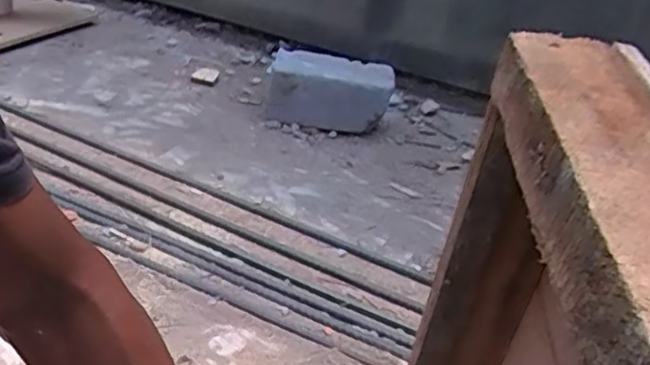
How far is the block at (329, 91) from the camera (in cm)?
117.3
